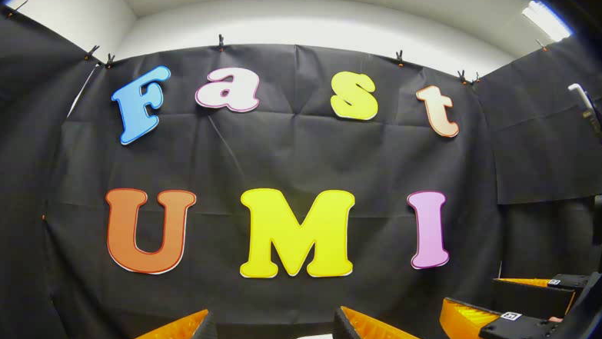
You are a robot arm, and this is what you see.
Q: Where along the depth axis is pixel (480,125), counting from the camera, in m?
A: Around 0.886 m
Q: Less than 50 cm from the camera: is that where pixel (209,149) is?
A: No
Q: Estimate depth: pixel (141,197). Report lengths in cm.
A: Around 56.6 cm
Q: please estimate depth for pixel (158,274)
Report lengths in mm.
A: Around 511 mm
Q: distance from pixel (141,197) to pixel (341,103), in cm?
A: Around 72.3 cm
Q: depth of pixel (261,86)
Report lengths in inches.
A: Around 31.0 in
